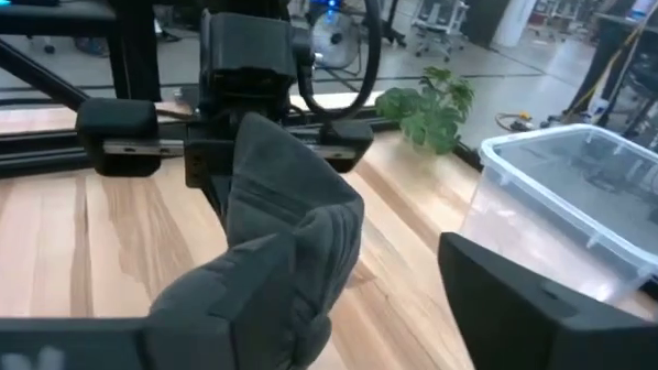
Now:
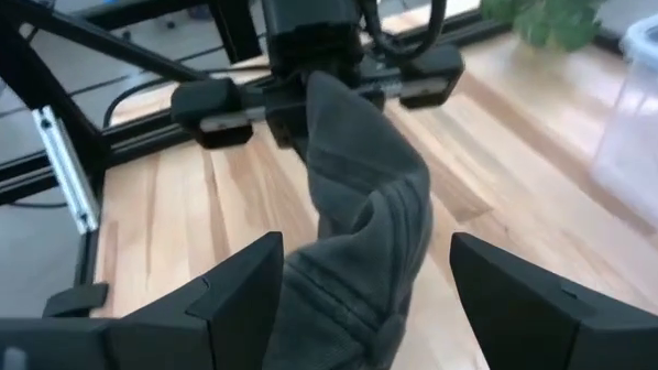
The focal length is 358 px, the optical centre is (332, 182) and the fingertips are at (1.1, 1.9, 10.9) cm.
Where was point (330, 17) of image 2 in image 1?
[274, 66]
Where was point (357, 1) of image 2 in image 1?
[296, 62]
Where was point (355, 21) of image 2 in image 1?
[293, 77]
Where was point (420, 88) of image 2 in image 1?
[333, 152]
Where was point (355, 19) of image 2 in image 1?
[294, 75]
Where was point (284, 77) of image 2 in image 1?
[210, 116]
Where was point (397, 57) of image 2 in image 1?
[324, 115]
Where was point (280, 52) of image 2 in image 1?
[214, 89]
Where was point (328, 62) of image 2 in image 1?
[258, 109]
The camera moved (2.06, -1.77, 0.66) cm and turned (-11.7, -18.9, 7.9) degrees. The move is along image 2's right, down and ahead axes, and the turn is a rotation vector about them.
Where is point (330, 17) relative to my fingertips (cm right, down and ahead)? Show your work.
Match in image 1: (274, 66)
Lens distortion: small
Corrected for the turn = (274, 66) rotated by (11.7, 18.9, -7.9) degrees = (371, -19)
Disparity in x = 371 - 330 = 41 px
Pixels from centre = 371 - 332 = 39 px
Depth = (focal length × move right - pixels from centre × move ahead) / disparity = (358 × 2.06 - 39 × 0.66) / 41 = (737.48 - 25.74) / 41 = 711.74 / 41 = 17.4 cm
Right of the camera = (x - centre x) × depth / focal length = (330 - 332) × 17.4 / 358 = -0.1 cm
Down from the camera = (y - centre y) × depth / focal length = (17 - 182) × 17.4 / 358 = -8.0 cm
From the fingertips = (right, down, depth) - fingertips = (-0.1, -8.0, 17.4) - (1.1, 1.9, 10.9) = (-1.2, -9.9, 6.5) cm
Between the fingers? no
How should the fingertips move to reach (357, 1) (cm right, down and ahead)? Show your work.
Match in image 1: (296, 62)
Lens distortion: small
Corrected for the turn = (296, 62) rotated by (11.7, 18.9, -7.9) degrees = (394, -31)
Disparity in x = 394 - 357 = 37 px
Pixels from centre = 394 - 332 = 62 px
Depth = (focal length × move right - pixels from centre × move ahead) / disparity = (358 × 2.06 - 62 × 0.66) / 37 = (737.48 - 40.92) / 37 = 696.56 / 37 = 18.8 cm
Right of the camera = (x - centre x) × depth / focal length = (357 - 332) × 18.8 / 358 = 1.3 cm
Down from the camera = (y - centre y) × depth / focal length = (1 - 182) × 18.8 / 358 = -9.5 cm
From the fingertips = (right, down, depth) - fingertips = (1.3, -9.5, 18.8) - (1.1, 1.9, 10.9) = (0.2, -11.4, 7.9) cm
Between the fingers? no
